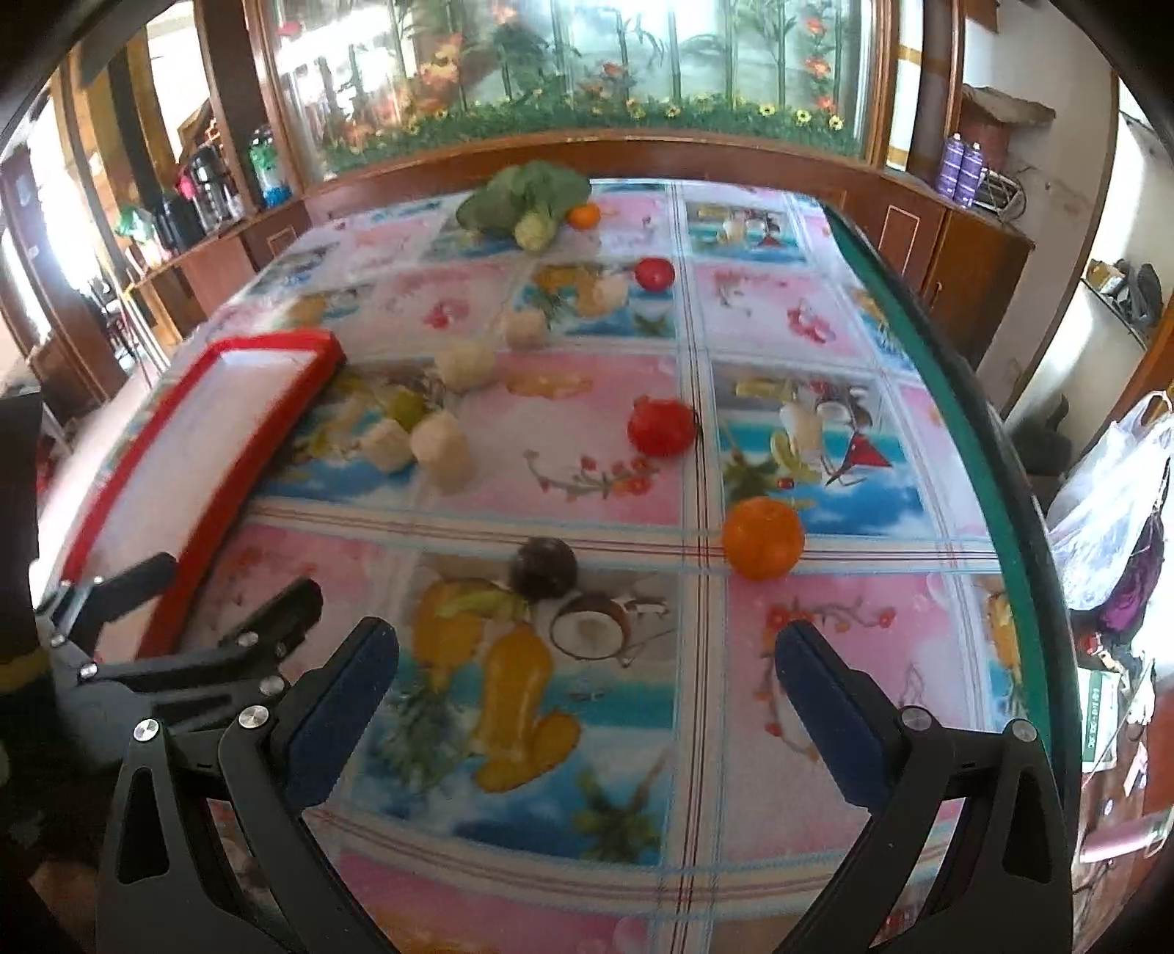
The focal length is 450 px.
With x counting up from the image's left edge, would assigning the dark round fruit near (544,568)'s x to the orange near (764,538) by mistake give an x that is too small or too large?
too small

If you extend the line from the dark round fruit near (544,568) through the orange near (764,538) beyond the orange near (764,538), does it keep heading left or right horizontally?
right

